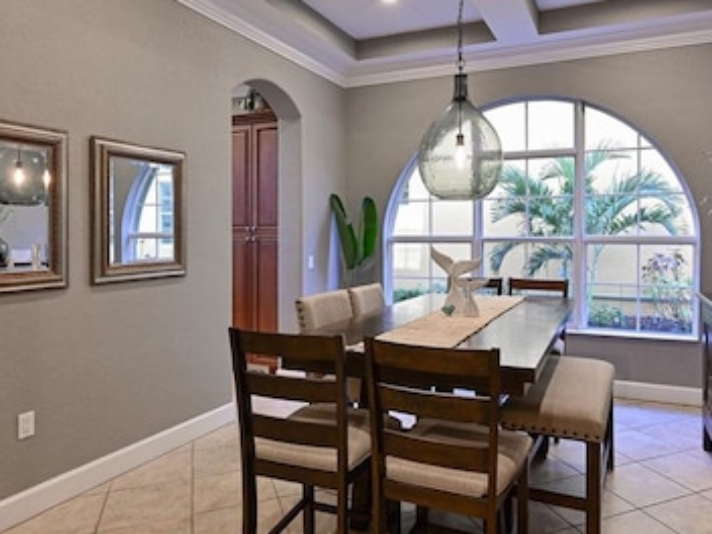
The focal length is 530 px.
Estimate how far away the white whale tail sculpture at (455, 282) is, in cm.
289.3
